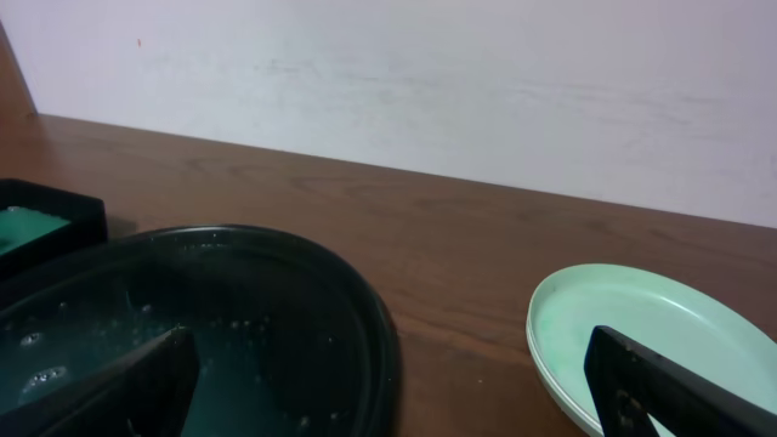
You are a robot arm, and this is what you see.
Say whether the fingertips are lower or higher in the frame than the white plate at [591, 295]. Lower
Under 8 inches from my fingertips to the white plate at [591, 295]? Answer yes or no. No
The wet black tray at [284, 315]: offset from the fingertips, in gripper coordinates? Left: 3.5 inches, down: 5.8 inches and forward: 8.0 inches
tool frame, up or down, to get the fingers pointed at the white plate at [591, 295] Down
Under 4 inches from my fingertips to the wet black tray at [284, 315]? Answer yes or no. No
